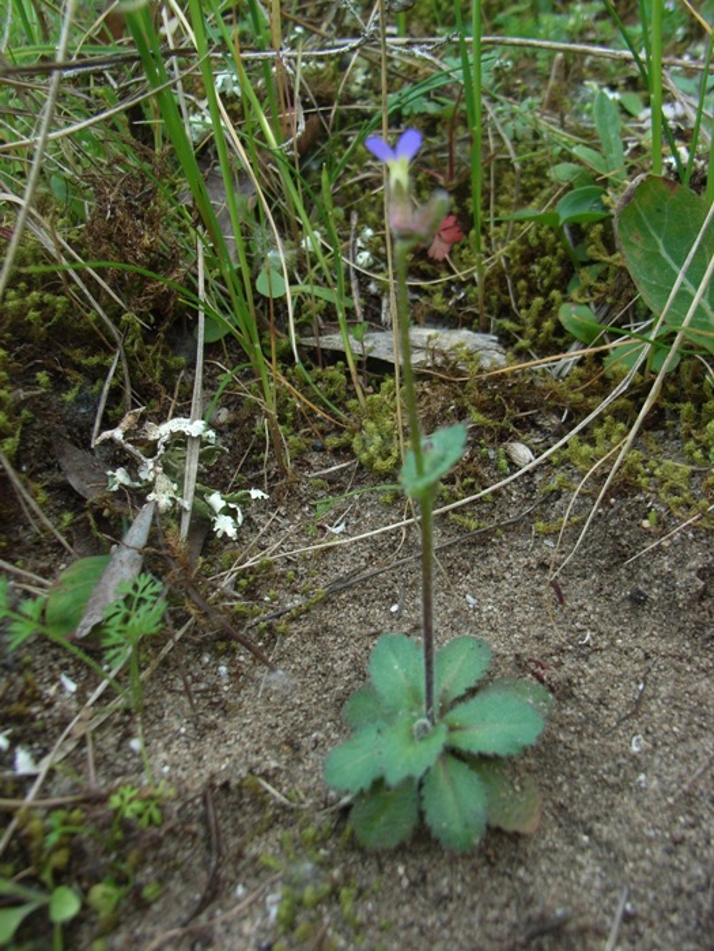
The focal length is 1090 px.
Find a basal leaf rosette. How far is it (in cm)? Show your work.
Location: (439, 749)
Endpoints: (355, 833), (505, 681)
Size in the image = √((505 − 355)² + (833 − 681)²) = 214 px
True size ≈ 4.0 cm
Depth = focal length × true size ÷ size in the image = 1090 × 4.0 ÷ 214 = 20.4 cm
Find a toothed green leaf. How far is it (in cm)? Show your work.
Location: (454, 803)
Endpoints: (445, 756), (464, 851)
Size in the image = √((464 − 445)² + (851 − 756)²) = 97 px
True size ≈ 1.8 cm
Depth = focal length × true size ÷ size in the image = 1090 × 1.8 ÷ 97 = 20.2 cm
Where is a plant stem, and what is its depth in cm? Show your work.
Location: (419, 469)
Endpoints: (399, 241), (431, 722)
Size in the image = √((431 − 399)² + (722 − 241)²) = 482 px
True size ≈ 8.6 cm
Depth = focal length × true size ÷ size in the image = 1090 × 8.6 ÷ 482 = 19.4 cm
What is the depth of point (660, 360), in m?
0.266
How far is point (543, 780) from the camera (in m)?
0.211
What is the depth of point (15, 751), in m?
0.208
